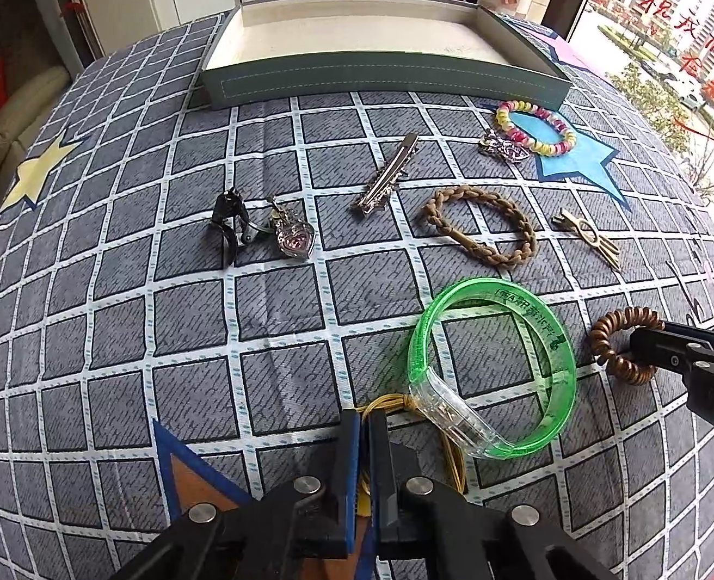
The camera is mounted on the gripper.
From where the picture was taken, the point at x=618, y=452 is about 11.6 cm away.
The estimated depth of the point at x=112, y=525 from the camera is 9.4 cm.
The range from the camera to the point at x=273, y=480 is 11.2 cm.
Seen from the camera, the point at x=155, y=213 lies at a depth of 16.7 cm.
